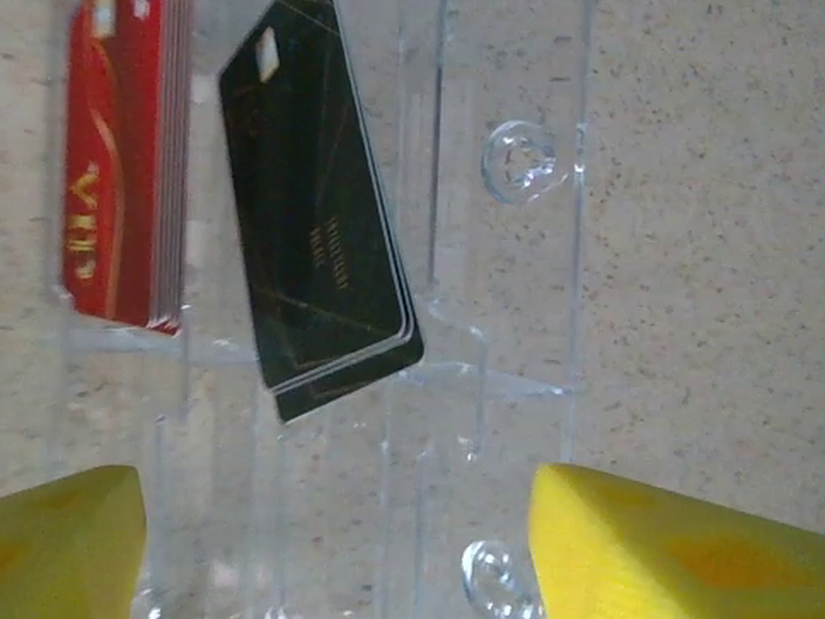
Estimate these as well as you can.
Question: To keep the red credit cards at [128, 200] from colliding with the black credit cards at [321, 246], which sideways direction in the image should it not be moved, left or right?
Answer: right

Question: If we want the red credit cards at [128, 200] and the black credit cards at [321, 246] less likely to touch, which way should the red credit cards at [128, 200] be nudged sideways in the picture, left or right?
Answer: left

